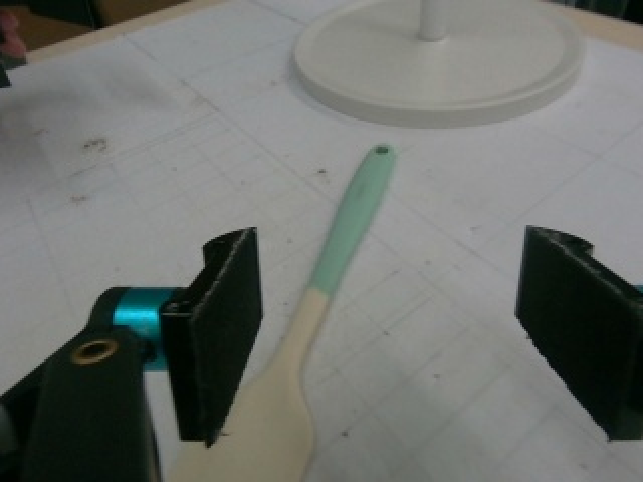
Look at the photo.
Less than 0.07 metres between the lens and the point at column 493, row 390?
no
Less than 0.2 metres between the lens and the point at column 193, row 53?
no
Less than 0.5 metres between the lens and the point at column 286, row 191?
yes
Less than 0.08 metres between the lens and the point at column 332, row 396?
no
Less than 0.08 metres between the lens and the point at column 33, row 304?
no
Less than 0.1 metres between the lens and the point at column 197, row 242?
no
